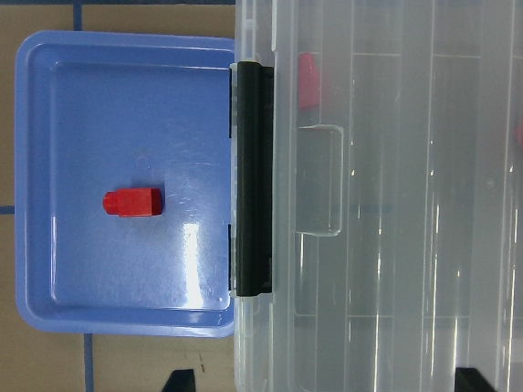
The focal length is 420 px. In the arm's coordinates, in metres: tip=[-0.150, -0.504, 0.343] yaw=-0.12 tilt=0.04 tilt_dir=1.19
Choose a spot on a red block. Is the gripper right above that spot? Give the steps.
Red block: pixel (142, 201)
Spot straight below the gripper: (302, 249)
Offset right in the picture ≈ -0.175 m
Offset up in the picture ≈ 0.058 m
Picture right, in the arm's axes = (cos(yaw), sin(yaw)) = (cos(-0.12), sin(-0.12)) = (0.993, -0.120)
Picture up, in the arm's axes = (-sin(yaw), cos(yaw)) = (0.120, 0.993)
Move = offset right × picture right + offset up × picture up = -0.175 × (0.993, -0.120) + 0.058 × (0.120, 0.993) = (-0.167, 0.079) m
New position = tip + move = (-0.150, -0.504) + (-0.167, 0.079) = (-0.317, -0.425) m
Length of the move = √((-0.167)² + 0.079²) = 0.185 m
Lined up (within 0.02 m)? 0.185 ≥ 0.02, so no
